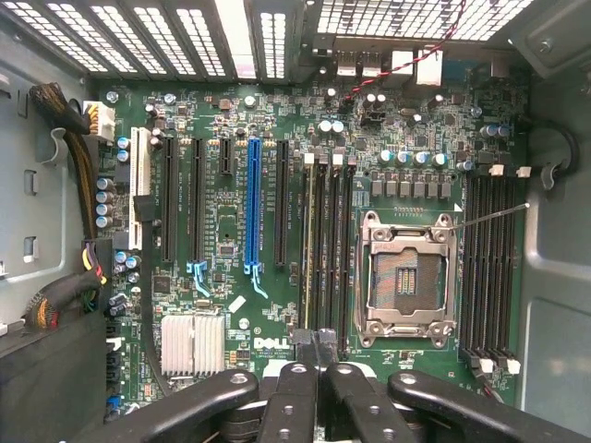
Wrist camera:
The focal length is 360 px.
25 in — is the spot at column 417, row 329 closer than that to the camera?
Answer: Yes
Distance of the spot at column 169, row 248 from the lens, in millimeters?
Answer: Roughly 262 mm.
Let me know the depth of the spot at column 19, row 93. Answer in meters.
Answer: I'd say 0.198 m.
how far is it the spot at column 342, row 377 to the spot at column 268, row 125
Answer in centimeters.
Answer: Around 20.8 cm.
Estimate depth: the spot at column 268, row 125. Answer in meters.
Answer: 0.272 m, roughly.
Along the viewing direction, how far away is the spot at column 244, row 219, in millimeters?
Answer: About 273 mm from the camera.
